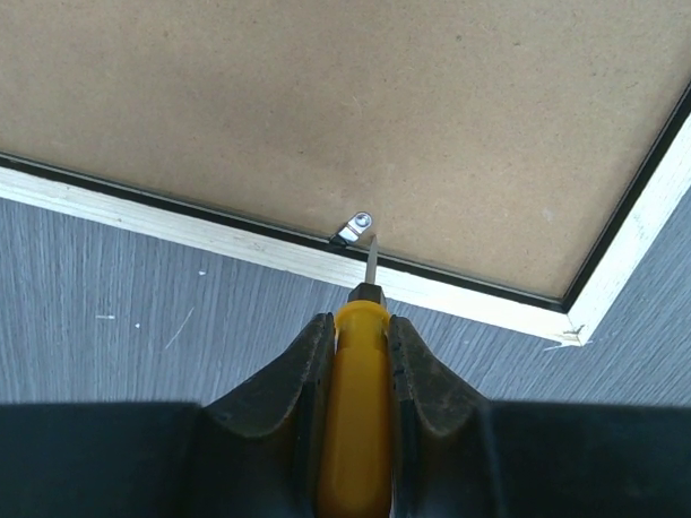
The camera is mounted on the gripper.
**Question:** So how far away from us is the surface at <195, 70> in this picture? Roughly is fine.
**Answer:** roughly 7 inches

**Question:** So how far away from us is the surface at <201, 295> in this picture? Roughly is fine.
**Answer:** roughly 10 inches

**Question:** So how far away from us is the surface at <533, 239> in this picture? Roughly is fine.
**Answer:** roughly 8 inches

**Question:** So how far away from us is the surface at <330, 291> in this picture? Roughly is fine.
**Answer:** roughly 10 inches

